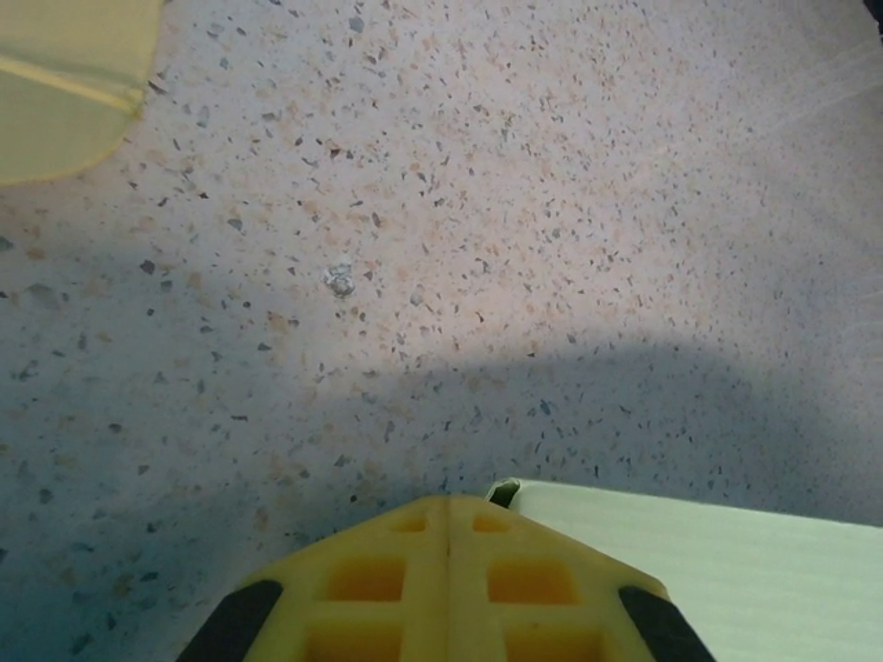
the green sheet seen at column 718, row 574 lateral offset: Right 7 cm.
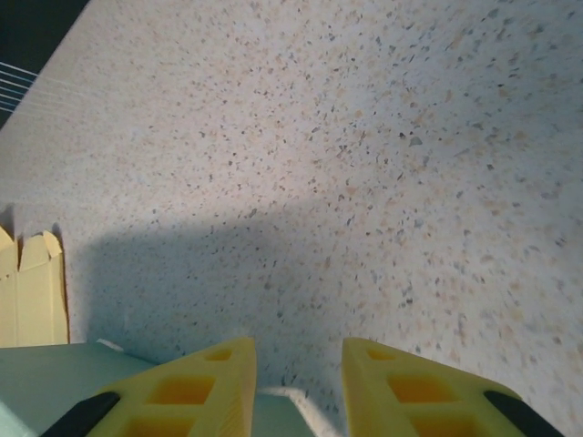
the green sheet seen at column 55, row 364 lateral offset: Left 16 cm.
